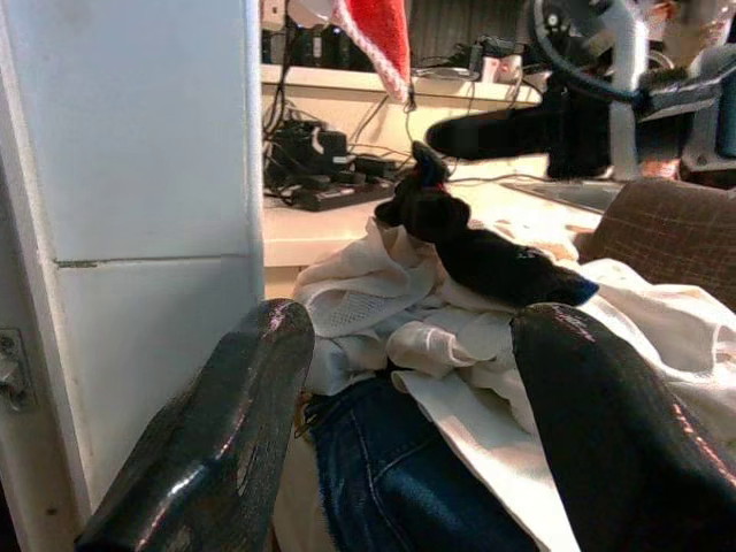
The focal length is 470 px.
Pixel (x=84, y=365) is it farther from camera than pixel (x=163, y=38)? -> Yes
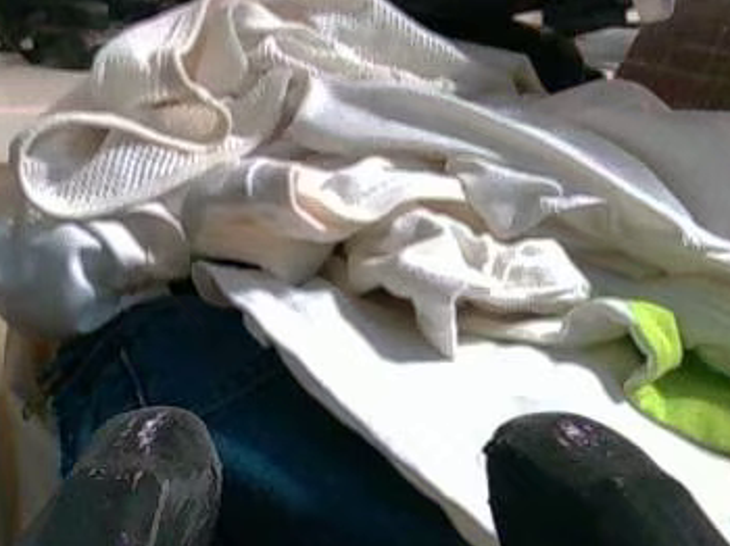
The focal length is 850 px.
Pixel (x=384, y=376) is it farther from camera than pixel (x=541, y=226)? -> No
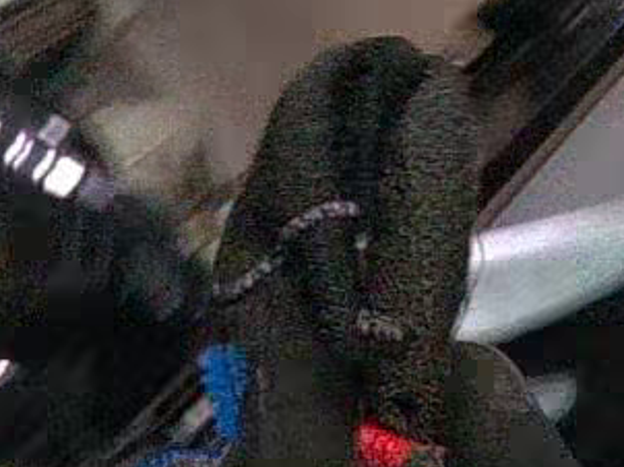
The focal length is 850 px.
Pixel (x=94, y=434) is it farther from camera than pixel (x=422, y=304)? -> Yes
